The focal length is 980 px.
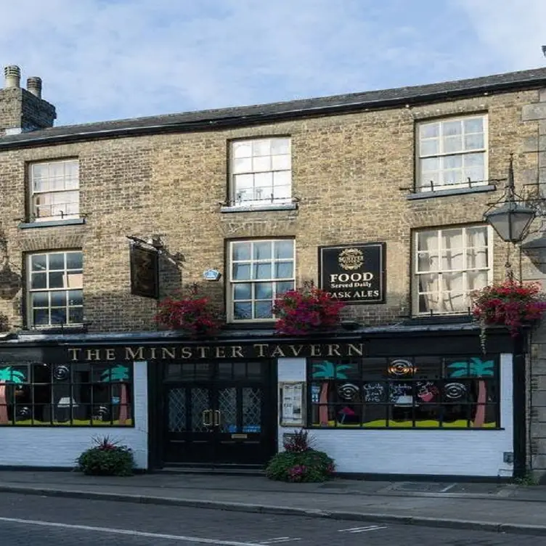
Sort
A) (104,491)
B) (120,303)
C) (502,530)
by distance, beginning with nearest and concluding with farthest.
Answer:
(502,530) < (104,491) < (120,303)

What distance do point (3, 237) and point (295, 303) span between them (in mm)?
7143

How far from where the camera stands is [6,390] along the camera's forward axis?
21562 millimetres

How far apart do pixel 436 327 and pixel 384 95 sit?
4.79m

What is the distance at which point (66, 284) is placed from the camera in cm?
2122

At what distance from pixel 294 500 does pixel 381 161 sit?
6961mm

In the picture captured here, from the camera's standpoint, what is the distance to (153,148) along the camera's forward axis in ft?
68.0

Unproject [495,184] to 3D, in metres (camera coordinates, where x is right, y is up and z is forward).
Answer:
(4.11, 1.64, 18.16)

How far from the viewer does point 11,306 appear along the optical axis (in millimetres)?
21500

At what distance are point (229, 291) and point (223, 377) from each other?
5.80ft

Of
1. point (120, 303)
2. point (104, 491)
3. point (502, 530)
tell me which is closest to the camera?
point (502, 530)

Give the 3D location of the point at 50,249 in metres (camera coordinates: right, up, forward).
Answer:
(-4.82, 0.51, 21.28)

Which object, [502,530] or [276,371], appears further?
[276,371]

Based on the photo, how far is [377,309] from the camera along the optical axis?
19.0m

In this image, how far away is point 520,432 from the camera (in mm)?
17688

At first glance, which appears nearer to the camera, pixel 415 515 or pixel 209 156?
pixel 415 515

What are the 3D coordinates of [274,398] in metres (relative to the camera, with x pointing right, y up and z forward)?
(0.02, -2.50, 19.61)

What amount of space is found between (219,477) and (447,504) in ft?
18.8

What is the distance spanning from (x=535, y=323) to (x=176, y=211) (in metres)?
7.60

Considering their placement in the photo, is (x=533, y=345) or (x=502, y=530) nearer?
(x=502, y=530)

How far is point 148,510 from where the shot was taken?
15.3 m

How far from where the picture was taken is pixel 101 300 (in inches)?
822

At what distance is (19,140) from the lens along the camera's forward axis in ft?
70.9
